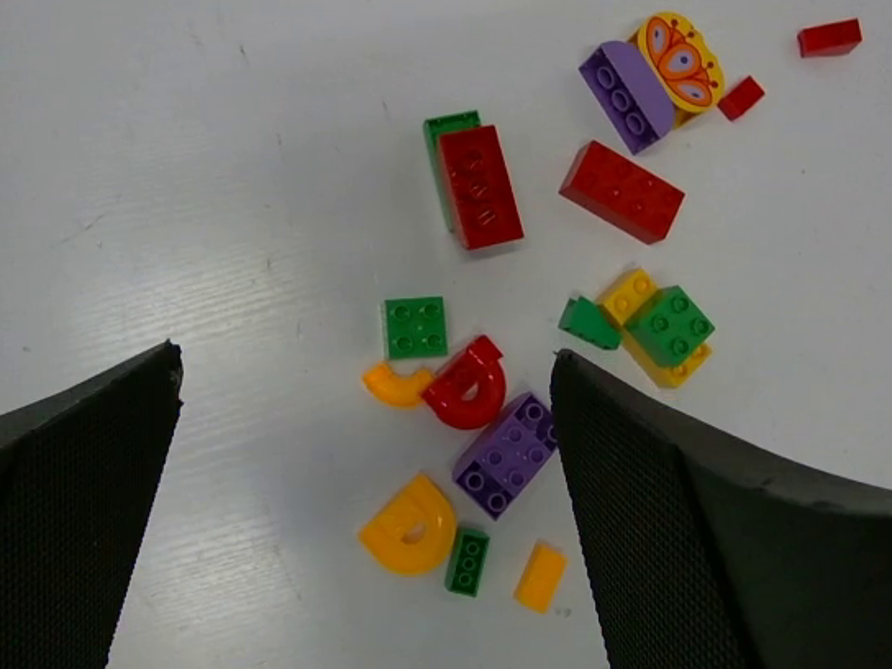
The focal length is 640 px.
[request] If a loop walks image rows from top to bottom, which of the green brick @ (417, 328) or the yellow arch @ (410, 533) does it hit last?
[reply] the yellow arch
[request] Which of the green brick @ (417, 328) or the green square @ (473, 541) survives longer if the picture is cropped downward from its top?
[reply] the green square
